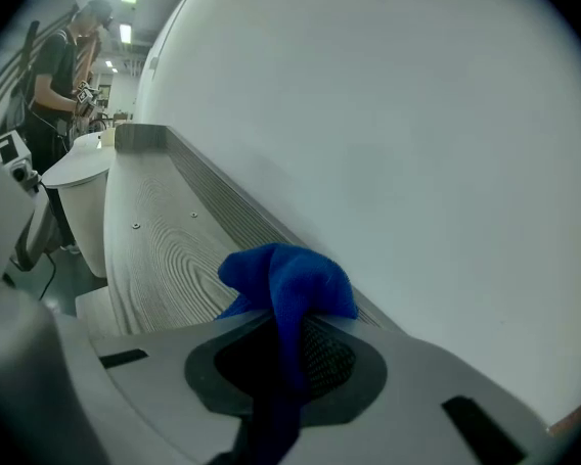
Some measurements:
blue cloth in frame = yes
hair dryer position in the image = no hair dryer in this image
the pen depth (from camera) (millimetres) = no pen visible
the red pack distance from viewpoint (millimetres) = not in view
